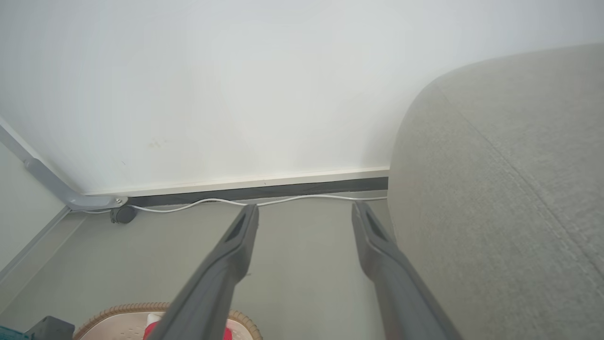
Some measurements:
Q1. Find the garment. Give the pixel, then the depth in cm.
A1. No garment in view, so I can't say.

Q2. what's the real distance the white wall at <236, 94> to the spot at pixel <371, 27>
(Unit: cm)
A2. around 28.4 centimetres

